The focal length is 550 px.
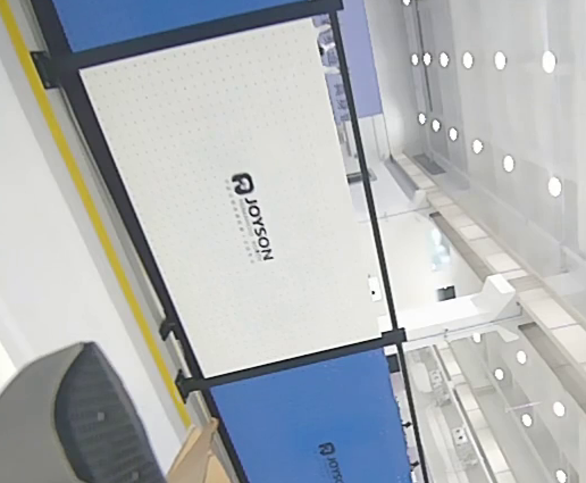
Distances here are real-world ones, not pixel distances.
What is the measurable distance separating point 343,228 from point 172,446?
1.38 meters

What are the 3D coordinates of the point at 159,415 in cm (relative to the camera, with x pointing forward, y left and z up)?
(267.0, 66.2, -84.3)

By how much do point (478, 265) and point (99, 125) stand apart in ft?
18.36

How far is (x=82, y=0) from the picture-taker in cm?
253.0

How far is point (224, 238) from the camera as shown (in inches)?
109.71

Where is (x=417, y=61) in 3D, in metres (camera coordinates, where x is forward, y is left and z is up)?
(8.152, -1.769, 2.529)

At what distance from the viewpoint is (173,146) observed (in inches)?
105.56

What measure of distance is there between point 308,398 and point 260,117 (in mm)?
1486

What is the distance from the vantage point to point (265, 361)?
9.735 ft

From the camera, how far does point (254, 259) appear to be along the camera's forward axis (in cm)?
281.5

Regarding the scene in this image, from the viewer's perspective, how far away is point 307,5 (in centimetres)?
247.8

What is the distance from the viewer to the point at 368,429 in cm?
306.5

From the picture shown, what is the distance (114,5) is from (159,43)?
8.56 inches

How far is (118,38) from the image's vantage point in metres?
2.56

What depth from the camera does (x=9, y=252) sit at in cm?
196.8

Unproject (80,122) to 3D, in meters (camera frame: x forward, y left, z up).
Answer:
(2.689, 0.928, 0.510)

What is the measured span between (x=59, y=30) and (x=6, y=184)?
82.2 cm
